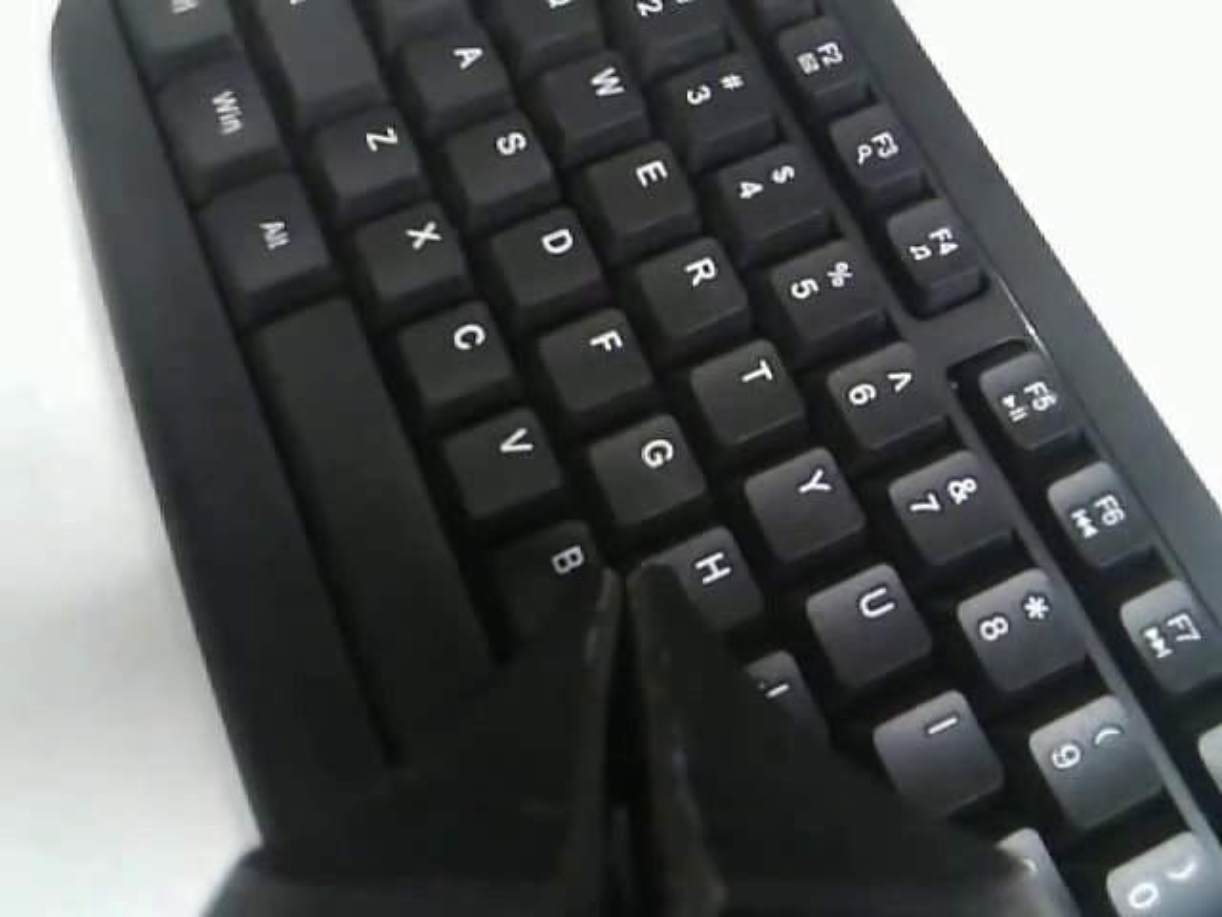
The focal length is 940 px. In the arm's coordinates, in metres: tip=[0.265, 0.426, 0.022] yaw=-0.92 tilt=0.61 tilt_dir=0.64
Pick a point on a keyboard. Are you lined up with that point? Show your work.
Keyboard: at (503, 297)
Where the gripper would land if it went straight down: (618, 683)
Gap right in the image ≈ -0.019 m
Gap up in the image ≈ 0.058 m
Image right, in the arm's axes = (cos(yaw), sin(yaw)) = (cos(-0.92), sin(-0.92)) = (0.606, -0.796)
Image up, in the arm's axes = (-sin(yaw), cos(yaw)) = (0.796, 0.606)
Move = gap right * image right + gap up * image up = -0.019 * (0.606, -0.796) + 0.058 * (0.796, 0.606) = (0.035, 0.050) m
New position = tip + move = (0.265, 0.426) + (0.035, 0.050) = (0.300, 0.476) m
Distance to move = sqrt(0.035^2 + 0.050^2) = 0.061 m
Lined up (within 0.02 m)? 0.061 >= 0.02, so no
